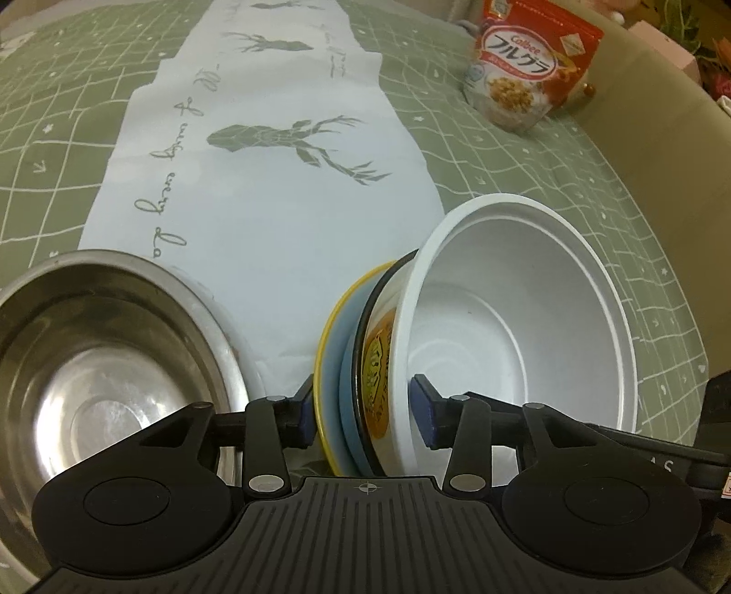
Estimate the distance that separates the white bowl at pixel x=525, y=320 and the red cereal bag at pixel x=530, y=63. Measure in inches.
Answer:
roughly 19 inches
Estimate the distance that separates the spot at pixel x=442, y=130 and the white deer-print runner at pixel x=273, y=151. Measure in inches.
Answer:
roughly 9 inches
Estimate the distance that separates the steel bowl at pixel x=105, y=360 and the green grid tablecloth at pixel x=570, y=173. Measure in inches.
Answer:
roughly 24 inches
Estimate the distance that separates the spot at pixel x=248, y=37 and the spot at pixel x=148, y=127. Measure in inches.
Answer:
roughly 12 inches
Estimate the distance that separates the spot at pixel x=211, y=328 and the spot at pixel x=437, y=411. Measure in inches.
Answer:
roughly 4 inches
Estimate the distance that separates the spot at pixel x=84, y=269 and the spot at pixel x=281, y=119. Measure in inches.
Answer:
roughly 10 inches
